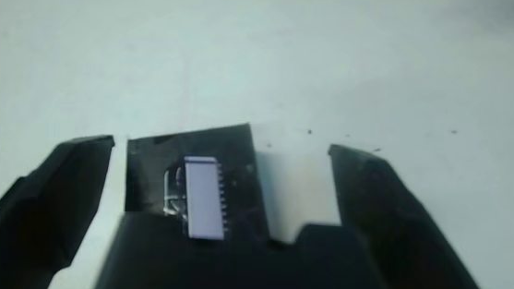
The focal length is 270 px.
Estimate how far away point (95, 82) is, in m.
0.165
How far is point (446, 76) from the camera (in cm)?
13.6
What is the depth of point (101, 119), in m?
0.153
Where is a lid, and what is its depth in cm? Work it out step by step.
Position in the image: (223, 162)
Endpoints: (127, 197), (259, 179)
Span in the image = sqrt((259 - 127)^2 + (197 - 179)^2) = 133 px
Actual span ≈ 5.4 cm
Distance from the camera = focal length * actual span / span in the image = 270 * 5.4 / 133 = 11.0 cm
